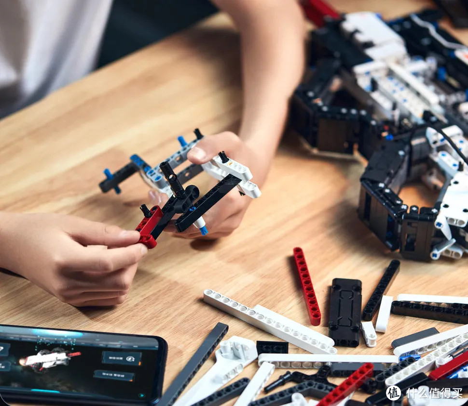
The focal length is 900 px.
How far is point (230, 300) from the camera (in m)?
0.77
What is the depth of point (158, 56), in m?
1.05
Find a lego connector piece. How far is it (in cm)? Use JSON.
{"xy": [268, 323], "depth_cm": 75.0}
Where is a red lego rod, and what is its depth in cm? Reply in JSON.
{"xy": [307, 287], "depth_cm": 78.7}
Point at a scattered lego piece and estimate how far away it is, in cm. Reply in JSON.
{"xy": [321, 360], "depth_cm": 72.8}
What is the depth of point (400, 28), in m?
1.02
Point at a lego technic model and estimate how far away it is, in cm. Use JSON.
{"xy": [178, 192], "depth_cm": 73.4}
